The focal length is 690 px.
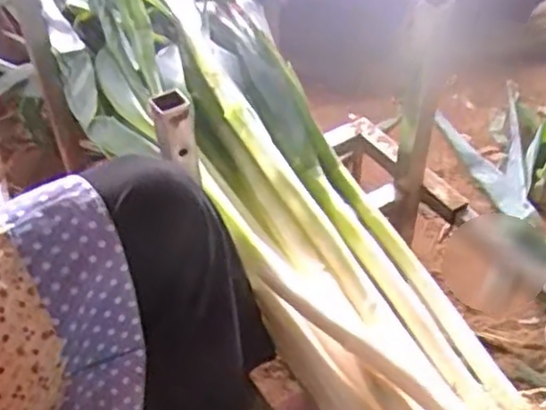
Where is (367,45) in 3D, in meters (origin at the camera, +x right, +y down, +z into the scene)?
(0.179, -0.302, 1.317)

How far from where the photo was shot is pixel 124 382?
48.2 centimetres

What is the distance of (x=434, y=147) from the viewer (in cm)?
112.2

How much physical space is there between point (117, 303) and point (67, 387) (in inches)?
2.48

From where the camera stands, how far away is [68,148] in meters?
0.902

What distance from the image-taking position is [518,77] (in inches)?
51.56

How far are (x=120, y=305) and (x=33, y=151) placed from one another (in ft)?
2.483

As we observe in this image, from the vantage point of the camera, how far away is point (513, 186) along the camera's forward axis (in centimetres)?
103.9

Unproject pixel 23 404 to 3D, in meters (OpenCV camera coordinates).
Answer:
(-0.151, 0.121, 0.413)

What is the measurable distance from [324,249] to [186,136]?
0.166 meters

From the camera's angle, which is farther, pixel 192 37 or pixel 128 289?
pixel 192 37

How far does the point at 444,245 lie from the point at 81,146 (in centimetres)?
52.9

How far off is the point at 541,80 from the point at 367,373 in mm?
891

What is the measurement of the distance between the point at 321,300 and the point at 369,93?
0.731 metres

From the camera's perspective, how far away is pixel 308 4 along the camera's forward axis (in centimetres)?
129.5

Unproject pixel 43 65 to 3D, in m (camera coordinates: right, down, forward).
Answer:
(-0.286, -0.174, 0.869)

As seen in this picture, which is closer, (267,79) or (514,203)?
(267,79)

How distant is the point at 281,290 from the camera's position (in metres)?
0.597

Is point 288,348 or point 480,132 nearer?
point 288,348

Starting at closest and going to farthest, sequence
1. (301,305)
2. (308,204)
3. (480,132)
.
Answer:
(301,305) → (308,204) → (480,132)

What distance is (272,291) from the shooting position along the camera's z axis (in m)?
0.601

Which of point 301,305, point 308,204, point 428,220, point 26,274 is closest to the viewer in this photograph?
point 26,274

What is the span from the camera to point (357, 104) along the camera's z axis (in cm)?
127.0
